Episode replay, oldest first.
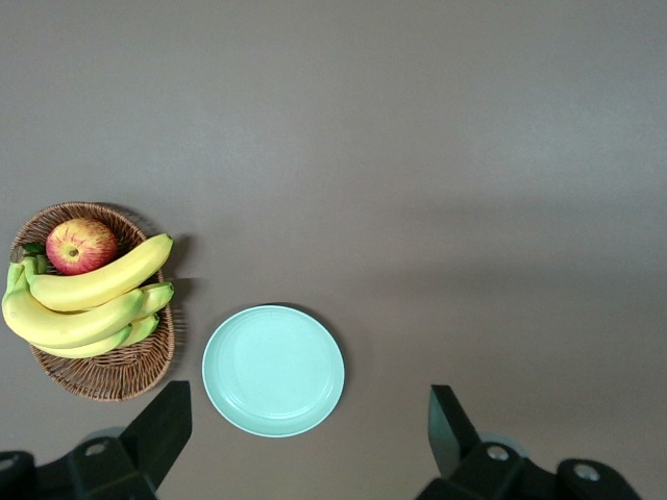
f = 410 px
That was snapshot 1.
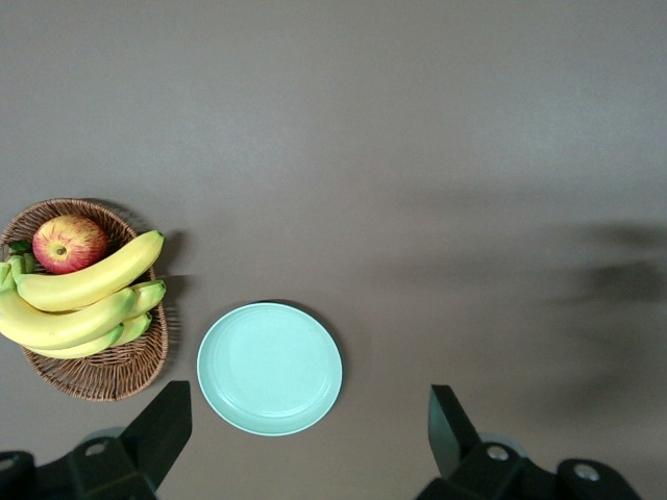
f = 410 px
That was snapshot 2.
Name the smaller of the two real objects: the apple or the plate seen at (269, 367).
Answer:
apple
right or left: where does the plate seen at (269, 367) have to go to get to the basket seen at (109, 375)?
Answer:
left
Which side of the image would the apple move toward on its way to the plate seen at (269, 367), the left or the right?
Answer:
right
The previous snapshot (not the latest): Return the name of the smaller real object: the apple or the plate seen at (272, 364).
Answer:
apple
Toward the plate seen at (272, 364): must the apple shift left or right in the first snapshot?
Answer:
right
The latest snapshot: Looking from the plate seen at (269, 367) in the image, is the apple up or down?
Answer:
up
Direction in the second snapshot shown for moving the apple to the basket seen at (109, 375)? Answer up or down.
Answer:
down
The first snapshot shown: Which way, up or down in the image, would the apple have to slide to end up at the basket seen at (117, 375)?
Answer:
down
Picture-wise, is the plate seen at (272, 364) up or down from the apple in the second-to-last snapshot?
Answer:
down
